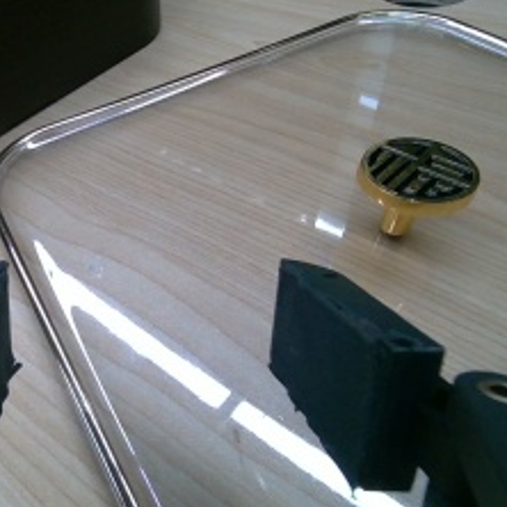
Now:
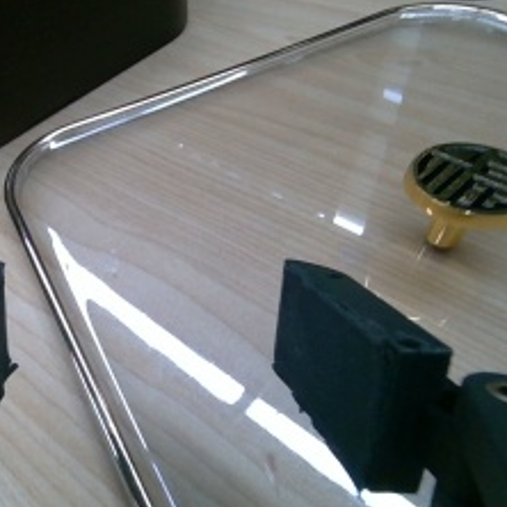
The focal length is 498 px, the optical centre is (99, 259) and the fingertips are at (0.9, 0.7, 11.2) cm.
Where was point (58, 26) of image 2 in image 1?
[35, 30]
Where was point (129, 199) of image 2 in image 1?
[104, 196]
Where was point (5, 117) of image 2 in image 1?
out of view
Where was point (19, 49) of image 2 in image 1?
out of view
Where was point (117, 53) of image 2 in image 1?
[93, 57]
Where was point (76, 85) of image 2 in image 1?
[54, 88]
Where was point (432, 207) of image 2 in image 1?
[382, 198]
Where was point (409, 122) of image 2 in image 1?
[368, 120]
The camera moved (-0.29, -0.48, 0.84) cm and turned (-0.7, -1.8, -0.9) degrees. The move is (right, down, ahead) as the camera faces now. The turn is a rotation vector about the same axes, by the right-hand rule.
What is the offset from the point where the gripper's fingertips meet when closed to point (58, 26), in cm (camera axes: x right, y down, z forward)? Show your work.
Match in image 1: (35, 30)
Lens distortion: small
Corrected for the turn = (35, 30) rotated by (0.7, 1.8, 0.9) degrees = (54, 23)
Parallax in x = 54 - 58 = -4 px, too small to triangulate
Estimated depth ≈ 22.1 cm
Right of the camera = (x - centre x) * depth / focal length = (58 - 99) * 22.1 / 498 = -1.8 cm
Down from the camera = (y - centre y) * depth / focal length = (26 - 259) * 22.1 / 498 = -10.3 cm
From the fingertips = (right, down, depth) - fingertips = (-1.8, -10.3, 22.1) - (0.9, 0.7, 11.2) = (-2.7, -11.0, 10.9) cm
If I closed now, would that point be between the fingertips? no
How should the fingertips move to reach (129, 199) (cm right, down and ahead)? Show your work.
Match in image 1: (104, 196)
Lens distortion: small
Corrected for the turn = (104, 196) rotated by (0.7, 1.8, 0.9) degrees = (121, 190)
Parallax in y = 190 - 199 = -9 px, too small to triangulate
Estimated depth ≈ 19.8 cm
Right of the camera = (x - centre x) * depth / focal length = (129 - 99) * 19.8 / 498 = 1.2 cm
Down from the camera = (y - centre y) * depth / focal length = (199 - 259) * 19.8 / 498 = -2.4 cm
From the fingertips = (right, down, depth) - fingertips = (1.2, -2.4, 19.8) - (0.9, 0.7, 11.2) = (0.3, -3.1, 8.6) cm
If I closed now, would that point be between the fingertips? no
